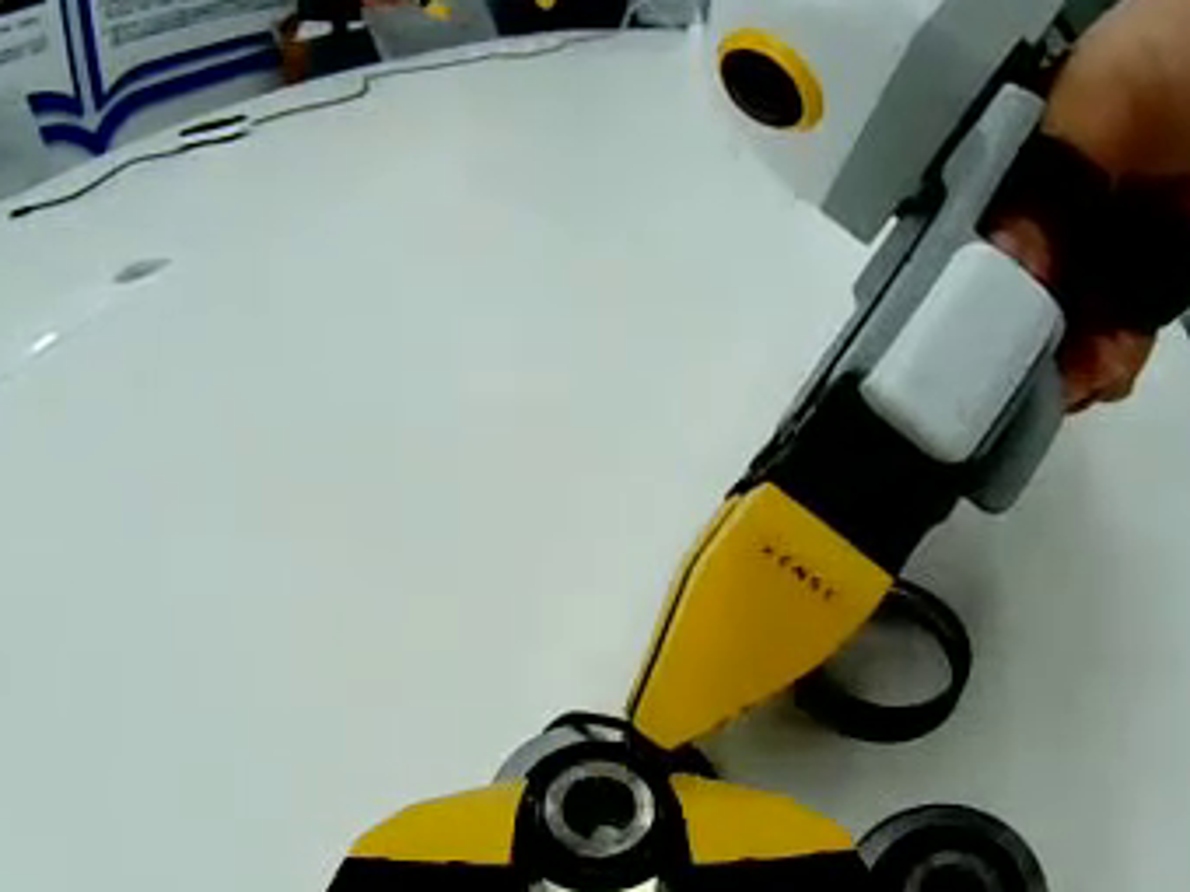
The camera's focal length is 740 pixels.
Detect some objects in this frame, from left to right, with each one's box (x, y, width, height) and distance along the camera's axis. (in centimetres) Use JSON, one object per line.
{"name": "black ring", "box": [514, 742, 172, 150], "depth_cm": 11.5}
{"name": "black ring", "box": [791, 581, 182, 164], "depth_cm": 15.5}

